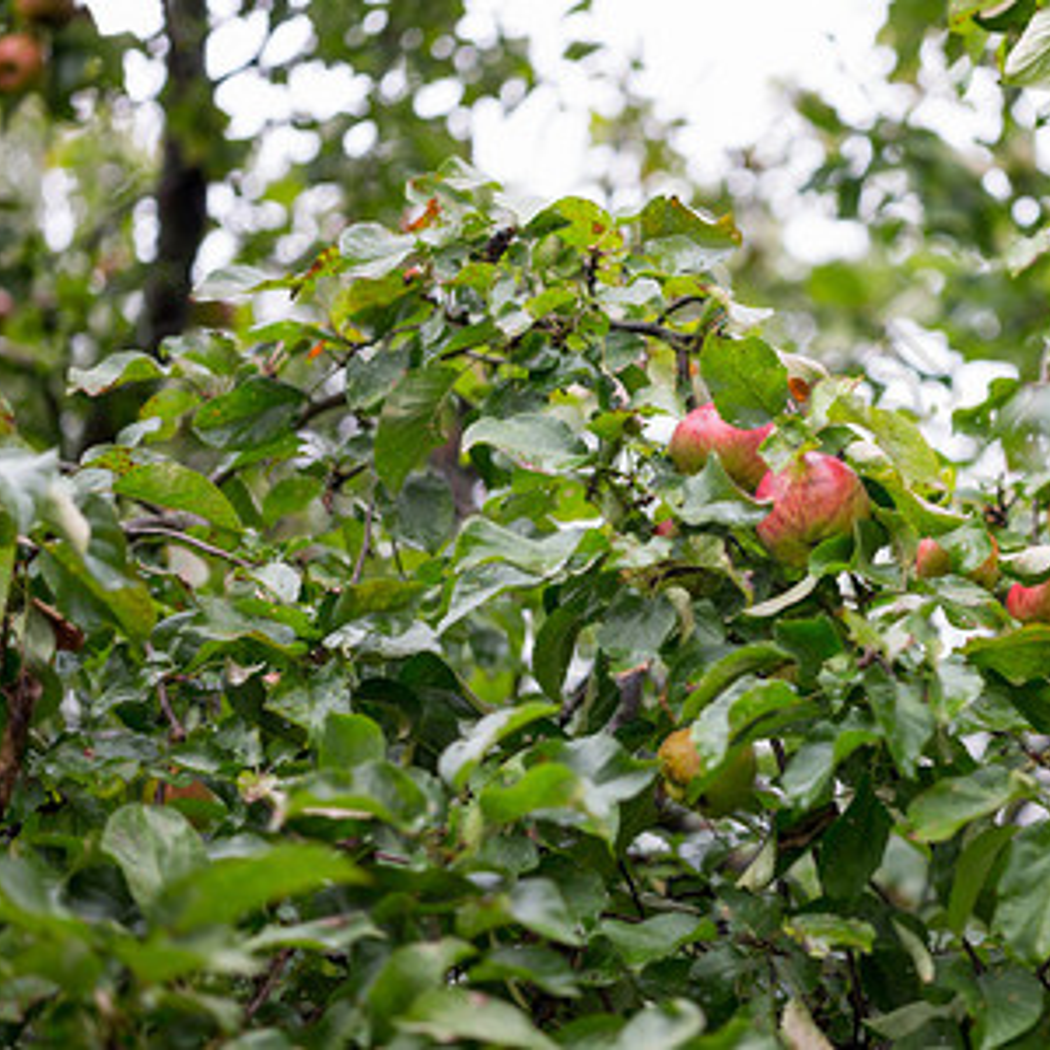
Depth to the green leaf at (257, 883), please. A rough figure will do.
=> about 100 centimeters
